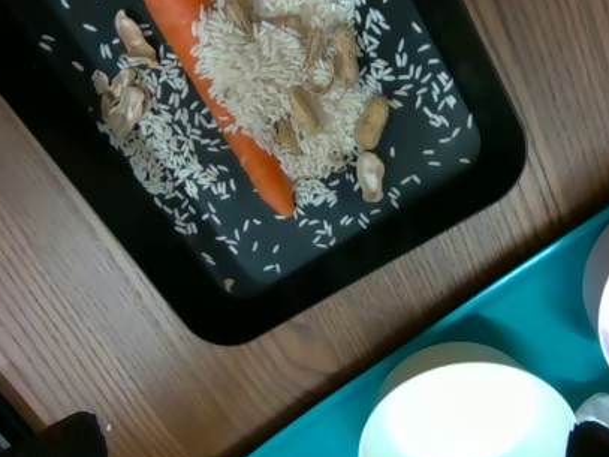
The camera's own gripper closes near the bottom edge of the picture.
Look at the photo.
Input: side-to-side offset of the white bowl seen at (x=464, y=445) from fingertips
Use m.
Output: Right: 0.082 m.
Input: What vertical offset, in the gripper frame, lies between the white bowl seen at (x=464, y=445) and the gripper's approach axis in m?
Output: Down: 0.166 m.
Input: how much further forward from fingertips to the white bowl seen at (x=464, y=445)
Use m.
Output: 0.158 m.
